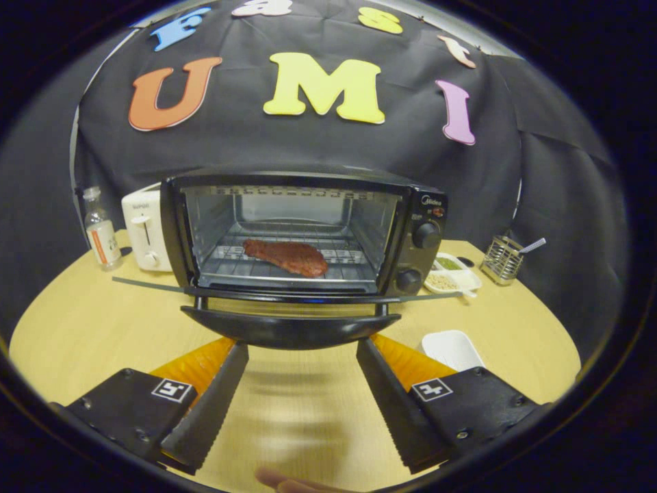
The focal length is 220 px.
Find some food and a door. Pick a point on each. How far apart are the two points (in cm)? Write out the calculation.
Food: pixel (286, 256), depth ≈ 30.0 cm
Door: pixel (290, 327), depth ≈ 10.7 cm
Difference across the image ≈ 4.0 cm
Depth difference = 30.0 - 10.7 = 19.3 cm
Total distance = √(difference across the image² + depth difference²) = √(4.0² + 19.3²) = 19.7 cm
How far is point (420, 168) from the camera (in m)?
0.559
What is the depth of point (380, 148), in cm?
53.0
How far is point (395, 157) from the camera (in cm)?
54.3
